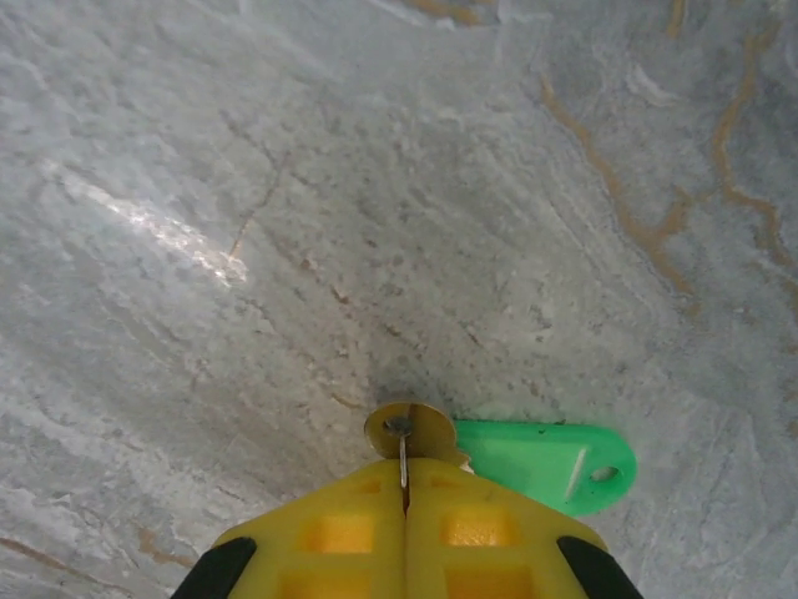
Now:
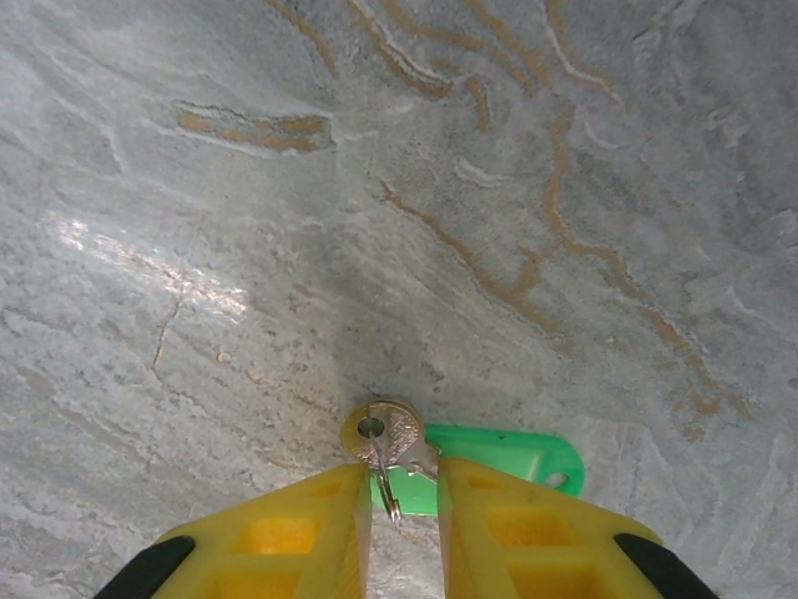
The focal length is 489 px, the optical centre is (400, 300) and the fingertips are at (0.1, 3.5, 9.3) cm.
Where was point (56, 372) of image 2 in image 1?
[110, 254]
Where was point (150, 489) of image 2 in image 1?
[190, 412]
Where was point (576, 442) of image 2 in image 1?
[672, 421]
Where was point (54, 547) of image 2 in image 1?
[66, 464]
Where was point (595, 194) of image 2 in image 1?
[772, 134]
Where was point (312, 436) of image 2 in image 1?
[388, 374]
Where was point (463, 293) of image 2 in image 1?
[597, 230]
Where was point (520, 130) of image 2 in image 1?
[713, 41]
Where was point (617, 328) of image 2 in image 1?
[751, 298]
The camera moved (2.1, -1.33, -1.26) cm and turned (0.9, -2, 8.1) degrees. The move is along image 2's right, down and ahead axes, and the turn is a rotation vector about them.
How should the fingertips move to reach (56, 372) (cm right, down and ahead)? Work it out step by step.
In image 1: (110, 254)
Lens distortion: small
Without the rotation = (110, 254) rotated by (-0.9, 2, -8.1) degrees = (130, 302)
Shift in x = 130 - 56 = 74 px
Pixels from centre = 130 - 400 = -270 px
Depth = (focal length * move right - pixels from centre * move ahead) / shift = (489 * 2.1 - (-270) * (-1.26)) / 74 = (1026.9 - 340.2) / 74 = 686.7 / 74 = 9.3 cm
Right of the camera = (x - centre x) * depth / focal length = (56 - 400) * 9.3 / 489 = -6.5 cm
Down from the camera = (y - centre y) * depth / focal length = (372 - 300) * 9.3 / 489 = 1.4 cm
From the fingertips = (right, down, depth) - fingertips = (-6.5, 1.4, 9.3) - (0.1, 3.5, 9.3) = (-6.6, -2.1, 0.0) cm
If I closed now, would that point be between the fingertips? no
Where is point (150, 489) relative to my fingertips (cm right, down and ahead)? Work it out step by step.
In image 1: (190, 412)
Lens distortion: small
Without the rotation = (190, 412) rotated by (-0.9, 2, -8.1) degrees = (227, 446)
Shift in x = 227 - 150 = 77 px
Pixels from centre = 227 - 400 = -173 px
Depth = (focal length * move right - pixels from centre * move ahead) / shift = (489 * 2.1 - (-173) * (-1.26)) / 77 = (1026.9 - 217.98) / 77 = 808.92 / 77 = 10.5 cm
Right of the camera = (x - centre x) * depth / focal length = (150 - 400) * 10.5 / 489 = -5.4 cm
Down from the camera = (y - centre y) * depth / focal length = (489 - 300) * 10.5 / 489 = 4.1 cm
From the fingertips = (right, down, depth) - fingertips = (-5.4, 4.1, 10.5) - (0.1, 3.5, 9.3) = (-5.5, 0.6, 1.2) cm
If I closed now, would that point be between the fingertips? no
